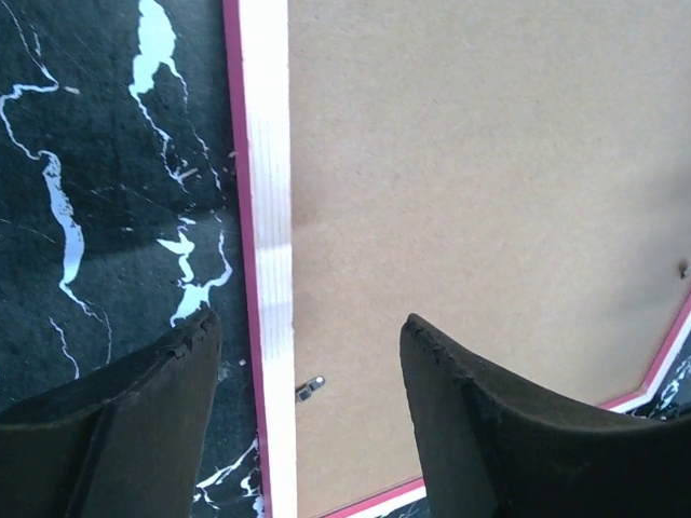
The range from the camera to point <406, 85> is 170 mm.
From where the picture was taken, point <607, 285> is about 297 mm away.
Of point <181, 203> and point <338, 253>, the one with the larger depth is point <338, 253>.
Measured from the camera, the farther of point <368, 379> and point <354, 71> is point <368, 379>.
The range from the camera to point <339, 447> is 263 mm.
